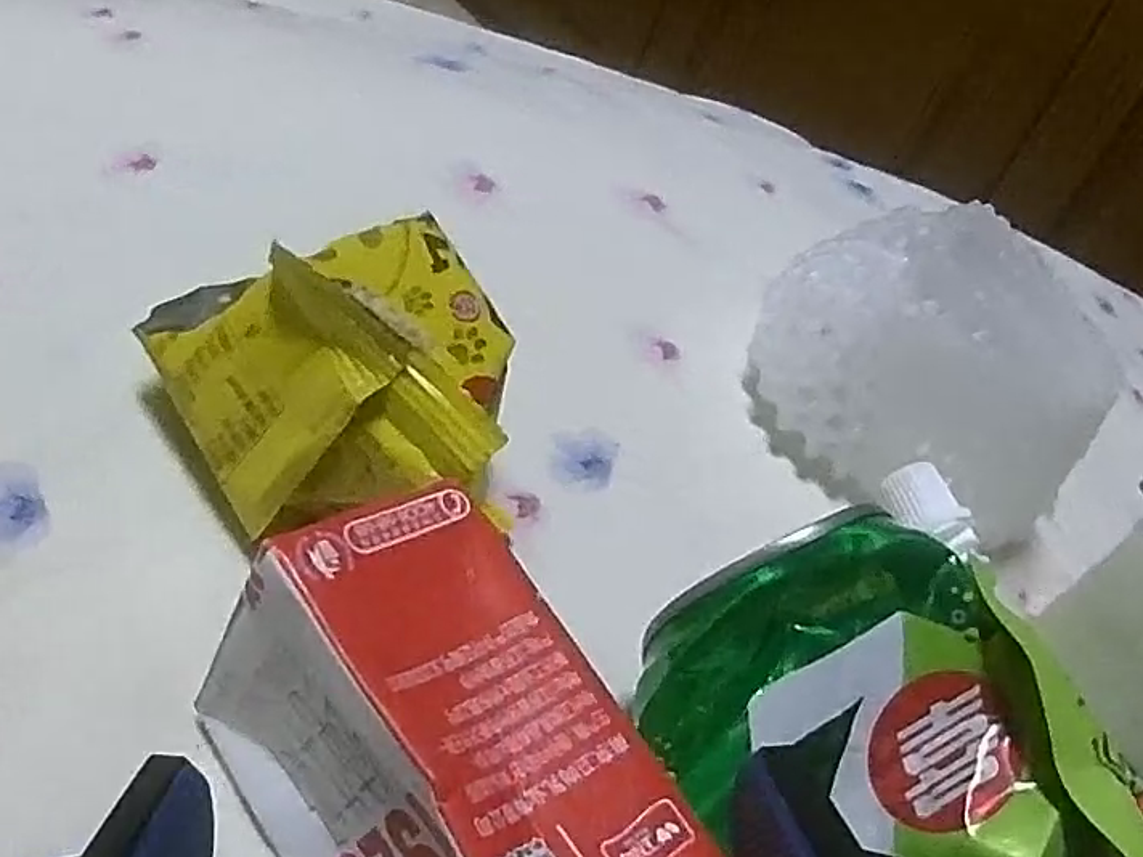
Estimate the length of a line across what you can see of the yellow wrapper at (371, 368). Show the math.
Real size ~ 5.5 cm
Opposite edges: (203, 455), (492, 307)
Apparent size = sqrt((492 - 203)**2 + (455 - 307)**2) = 325 px
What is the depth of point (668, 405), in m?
0.219
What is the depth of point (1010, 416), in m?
0.191
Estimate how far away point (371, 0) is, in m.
0.427
